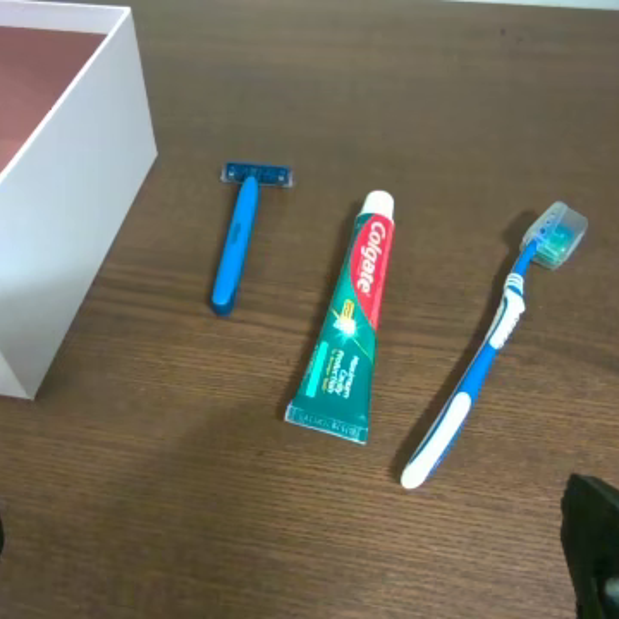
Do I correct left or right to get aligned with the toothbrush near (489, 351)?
right

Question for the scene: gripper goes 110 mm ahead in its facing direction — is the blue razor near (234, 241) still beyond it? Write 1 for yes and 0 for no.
1

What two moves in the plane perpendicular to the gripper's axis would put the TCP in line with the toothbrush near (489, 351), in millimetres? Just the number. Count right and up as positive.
(99, -51)

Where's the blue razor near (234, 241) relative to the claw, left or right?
left

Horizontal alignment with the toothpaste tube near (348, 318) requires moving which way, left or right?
right

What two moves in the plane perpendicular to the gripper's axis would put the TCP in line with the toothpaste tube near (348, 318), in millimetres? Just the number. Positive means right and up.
(36, -39)

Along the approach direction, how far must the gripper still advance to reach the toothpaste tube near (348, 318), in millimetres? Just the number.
157

